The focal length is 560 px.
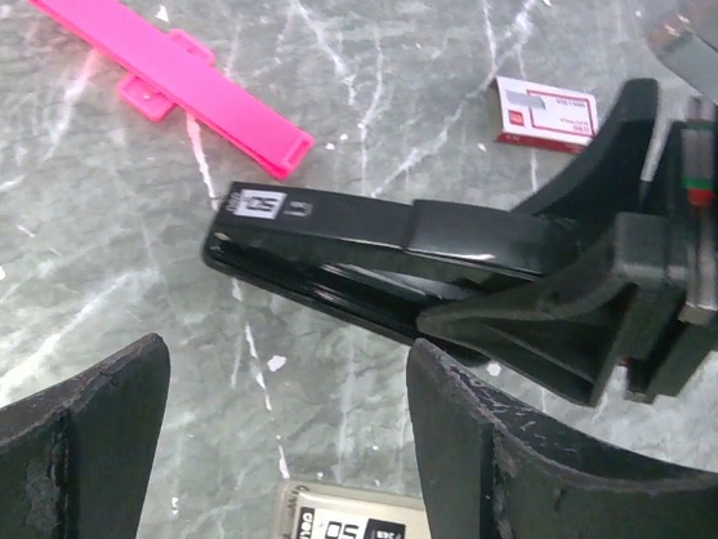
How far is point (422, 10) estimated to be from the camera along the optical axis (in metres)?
0.358

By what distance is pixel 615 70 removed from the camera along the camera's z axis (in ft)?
1.291

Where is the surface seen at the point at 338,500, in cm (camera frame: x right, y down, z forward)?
(-0.8, 8.8, 20.8)

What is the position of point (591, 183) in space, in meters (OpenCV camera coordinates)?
(0.081, -0.030, 0.205)

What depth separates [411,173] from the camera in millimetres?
313

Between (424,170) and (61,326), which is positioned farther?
(424,170)

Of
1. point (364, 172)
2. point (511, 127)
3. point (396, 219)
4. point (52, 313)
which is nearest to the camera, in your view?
point (396, 219)

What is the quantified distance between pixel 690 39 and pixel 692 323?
0.262 ft

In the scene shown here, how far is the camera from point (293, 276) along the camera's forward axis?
0.246 metres

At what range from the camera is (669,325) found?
182mm

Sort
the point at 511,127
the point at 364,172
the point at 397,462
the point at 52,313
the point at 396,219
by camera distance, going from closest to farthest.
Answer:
1. the point at 396,219
2. the point at 52,313
3. the point at 397,462
4. the point at 364,172
5. the point at 511,127

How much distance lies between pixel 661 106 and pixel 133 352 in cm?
39.6

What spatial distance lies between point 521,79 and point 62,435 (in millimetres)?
350

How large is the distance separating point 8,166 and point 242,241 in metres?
0.121

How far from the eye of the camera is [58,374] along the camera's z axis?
22.3 cm

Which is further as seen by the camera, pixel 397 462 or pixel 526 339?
pixel 397 462

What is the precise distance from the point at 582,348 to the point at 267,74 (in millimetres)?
213

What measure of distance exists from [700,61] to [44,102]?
0.875 ft

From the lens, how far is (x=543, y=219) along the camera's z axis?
21.2 centimetres

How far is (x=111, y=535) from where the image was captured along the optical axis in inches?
3.99

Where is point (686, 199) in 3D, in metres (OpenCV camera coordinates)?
(0.091, -0.019, 0.164)

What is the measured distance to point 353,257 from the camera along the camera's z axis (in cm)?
21.4
